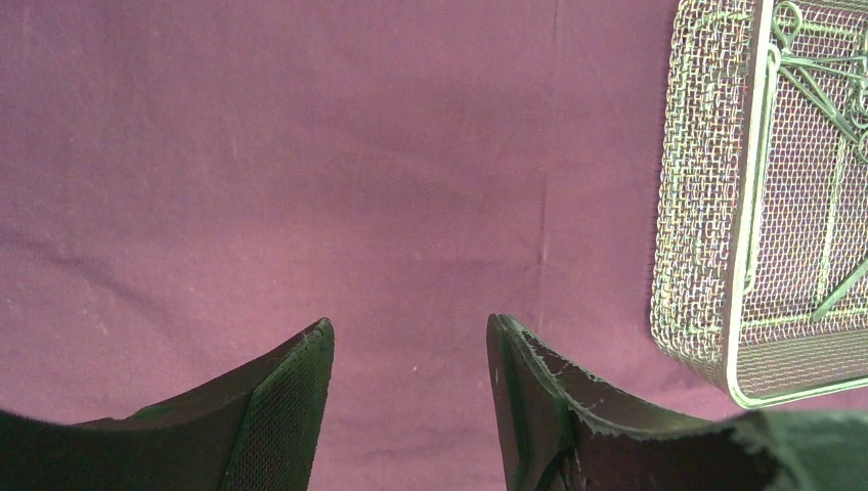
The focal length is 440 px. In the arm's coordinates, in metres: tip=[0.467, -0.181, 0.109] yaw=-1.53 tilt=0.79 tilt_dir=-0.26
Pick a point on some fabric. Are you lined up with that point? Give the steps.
Fabric: pixel (372, 164)
Spot straight below the gripper: (375, 278)
Error right in the picture ≈ -0.002 m
Error up in the picture ≈ 0.059 m
Picture right, in the arm's axes = (cos(yaw), sin(yaw)) = (cos(-1.53), sin(-1.53)) = (0.041, -0.999)
Picture up, in the arm's axes = (-sin(yaw), cos(yaw)) = (0.999, 0.041)
Move = error right × picture right + error up × picture up = -0.002 × (0.041, -0.999) + 0.059 × (0.999, 0.041) = (0.059, 0.004) m
Goal = tip + move = (0.467, -0.181) + (0.059, 0.004) = (0.526, -0.177) m
Length of the move = √(0.059² + 0.004²) = 0.059 m
Lined up (within 0.02 m)? 0.059 ≥ 0.02, so no
